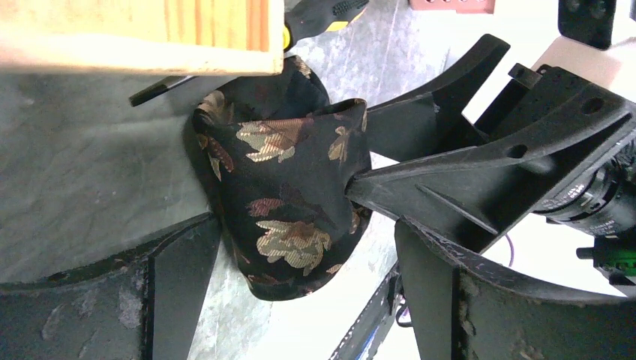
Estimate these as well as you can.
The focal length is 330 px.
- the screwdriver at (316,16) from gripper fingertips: 10 centimeters
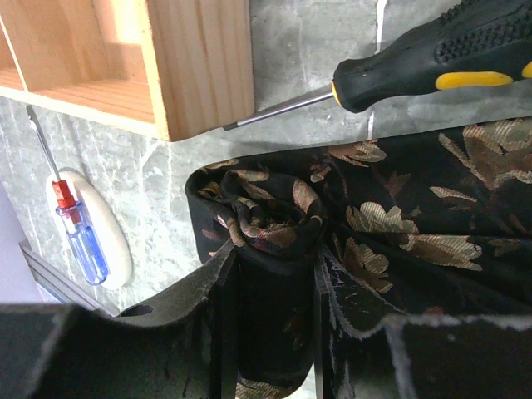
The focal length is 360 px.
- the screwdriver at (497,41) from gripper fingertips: 10 centimeters
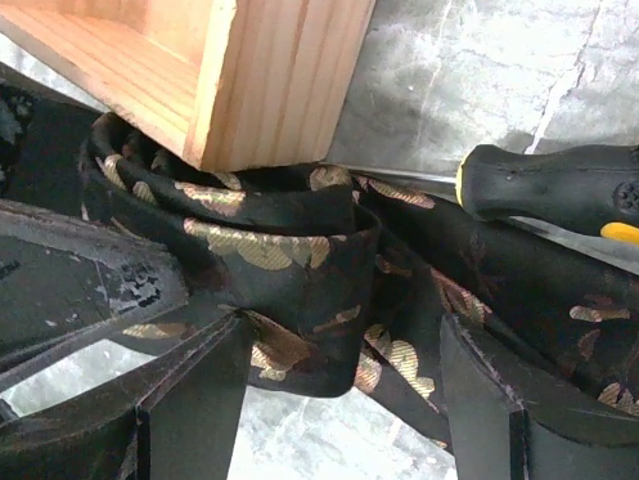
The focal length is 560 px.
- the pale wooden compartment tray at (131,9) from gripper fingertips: 15 centimeters
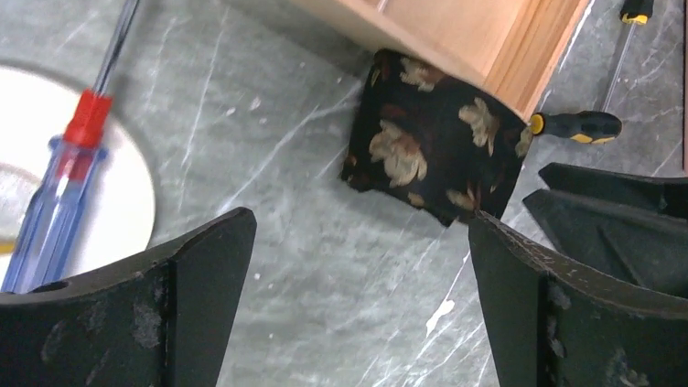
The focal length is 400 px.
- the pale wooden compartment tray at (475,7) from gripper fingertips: 17 centimeters
